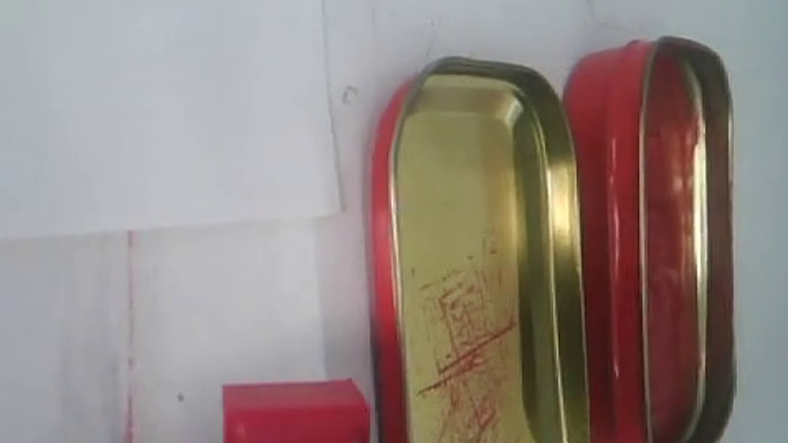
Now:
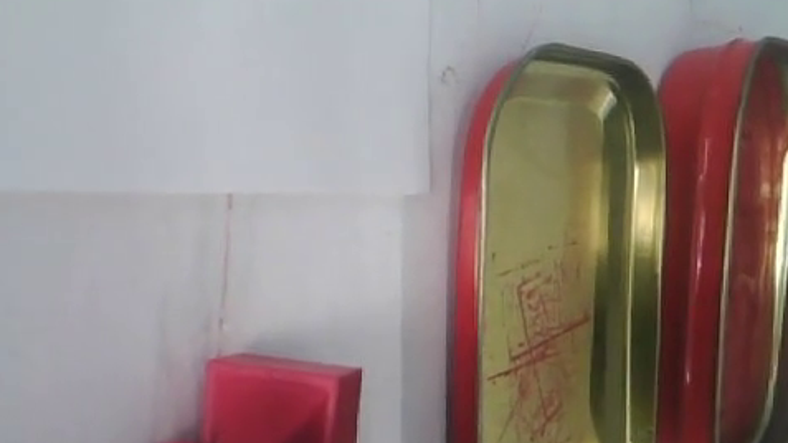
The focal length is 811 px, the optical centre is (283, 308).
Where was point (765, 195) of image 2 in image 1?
[678, 189]
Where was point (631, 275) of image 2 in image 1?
[553, 278]
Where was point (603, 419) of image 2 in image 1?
[539, 421]
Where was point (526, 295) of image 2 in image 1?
[449, 306]
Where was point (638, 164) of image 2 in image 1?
[550, 169]
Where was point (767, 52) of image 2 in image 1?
[664, 51]
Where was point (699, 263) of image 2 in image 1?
[617, 262]
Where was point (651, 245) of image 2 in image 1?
[570, 247]
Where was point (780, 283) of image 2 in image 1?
[701, 273]
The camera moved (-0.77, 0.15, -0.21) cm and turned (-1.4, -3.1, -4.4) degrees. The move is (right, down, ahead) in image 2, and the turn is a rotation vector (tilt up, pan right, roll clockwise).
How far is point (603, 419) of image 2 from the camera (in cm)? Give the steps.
Same point in image 1: (539, 421)
Lens distortion: small
Corrected for the turn = (539, 421) rotated by (1.4, 3.1, 4.4) degrees = (578, 424)
Parallax in x = 578 − 603 = -25 px
Pixels from centre = 578 − 283 = 295 px
Depth = (focal length × move right − pixels from centre × move ahead) ÷ parallax = (811 × (-0.77) − 295 × (-0.21)) ÷ (-25) = (-624.47 − (-61.95)) ÷ (-25) = -562.52 ÷ (-25) = 22.5 cm
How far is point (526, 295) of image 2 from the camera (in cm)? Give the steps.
Same point in image 1: (449, 306)
Lens distortion: small
Corrected for the turn = (449, 306) rotated by (1.4, 3.1, 4.4) degrees = (496, 301)
Parallax in x = 496 − 526 = -30 px
Pixels from centre = 496 − 283 = 213 px
Depth = (focal length × move right − pixels from centre × move ahead) ÷ parallax = (811 × (-0.77) − 213 × (-0.21)) ÷ (-30) = (-624.47 − (-44.73)) ÷ (-30) = -579.74 ÷ (-30) = 19.3 cm
